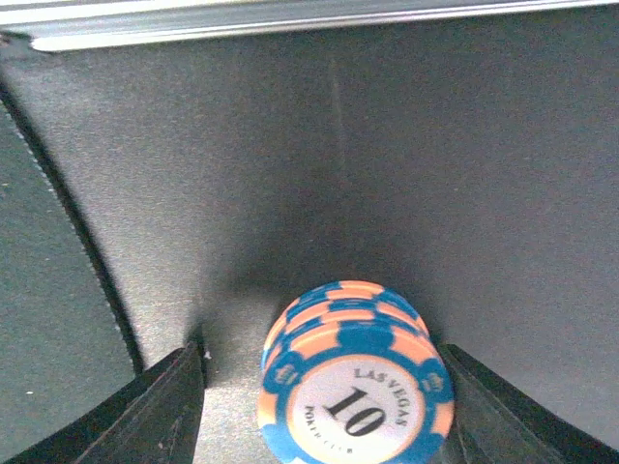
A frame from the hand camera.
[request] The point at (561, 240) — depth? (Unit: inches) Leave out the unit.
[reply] 3.4
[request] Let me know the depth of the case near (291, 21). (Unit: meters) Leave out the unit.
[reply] 0.073
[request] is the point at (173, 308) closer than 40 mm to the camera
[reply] Nope
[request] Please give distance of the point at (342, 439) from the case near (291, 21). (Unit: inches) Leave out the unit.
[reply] 3.3
